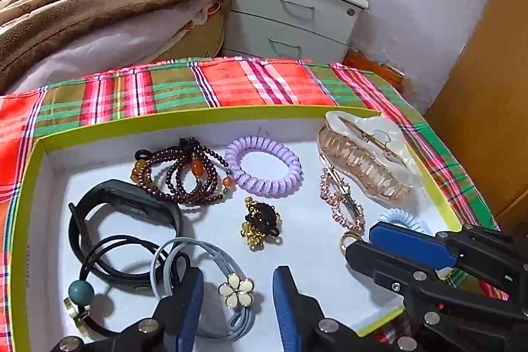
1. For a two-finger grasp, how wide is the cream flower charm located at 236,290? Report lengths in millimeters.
16 mm.
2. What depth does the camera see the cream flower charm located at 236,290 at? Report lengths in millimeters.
124 mm.
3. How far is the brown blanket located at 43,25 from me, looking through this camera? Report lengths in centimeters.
27.8 cm.
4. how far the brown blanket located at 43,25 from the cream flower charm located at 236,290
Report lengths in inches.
19.3 in.
